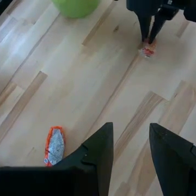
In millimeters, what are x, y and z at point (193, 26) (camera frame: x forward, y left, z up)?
(344, -196, 148)

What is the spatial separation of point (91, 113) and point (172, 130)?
0.503 feet

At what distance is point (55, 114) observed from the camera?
1.175 ft

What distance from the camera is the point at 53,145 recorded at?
32.2 cm

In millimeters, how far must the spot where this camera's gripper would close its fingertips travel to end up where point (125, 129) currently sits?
219

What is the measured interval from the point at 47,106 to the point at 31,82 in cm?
6.8

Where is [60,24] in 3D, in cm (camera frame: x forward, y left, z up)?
(41.2, 8.4, 16.7)

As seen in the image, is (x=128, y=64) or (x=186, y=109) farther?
(x=128, y=64)

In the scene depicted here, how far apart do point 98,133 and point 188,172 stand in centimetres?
4.5

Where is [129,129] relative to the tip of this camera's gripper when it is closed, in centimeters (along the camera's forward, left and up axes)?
(21.2, -3.8, -3.7)

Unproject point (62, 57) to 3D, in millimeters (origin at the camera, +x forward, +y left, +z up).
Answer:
(389, 75, 88)

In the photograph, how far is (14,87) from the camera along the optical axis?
39.4cm

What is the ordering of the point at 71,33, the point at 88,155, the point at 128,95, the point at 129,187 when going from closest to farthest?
the point at 88,155, the point at 129,187, the point at 128,95, the point at 71,33

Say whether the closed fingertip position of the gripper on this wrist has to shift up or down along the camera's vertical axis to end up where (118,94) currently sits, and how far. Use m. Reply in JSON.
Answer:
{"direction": "up", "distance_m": 0.027}

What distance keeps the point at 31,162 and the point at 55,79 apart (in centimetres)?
16.7

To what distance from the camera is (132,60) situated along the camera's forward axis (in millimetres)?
353

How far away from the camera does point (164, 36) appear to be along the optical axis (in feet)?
1.15

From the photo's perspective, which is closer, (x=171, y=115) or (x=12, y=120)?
(x=171, y=115)

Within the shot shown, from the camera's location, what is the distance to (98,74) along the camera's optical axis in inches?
14.22

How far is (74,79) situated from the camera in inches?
14.55

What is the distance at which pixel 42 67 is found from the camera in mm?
392

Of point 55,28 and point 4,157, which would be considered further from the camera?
point 55,28

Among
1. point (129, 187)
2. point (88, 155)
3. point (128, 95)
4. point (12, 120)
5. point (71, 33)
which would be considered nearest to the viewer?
point (88, 155)

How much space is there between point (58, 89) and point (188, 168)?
0.34m

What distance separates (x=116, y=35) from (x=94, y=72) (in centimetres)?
9.4

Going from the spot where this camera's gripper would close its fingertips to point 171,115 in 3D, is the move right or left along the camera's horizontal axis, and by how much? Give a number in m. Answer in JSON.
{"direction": "right", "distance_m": 0.113}

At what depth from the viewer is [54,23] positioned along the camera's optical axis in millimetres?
416
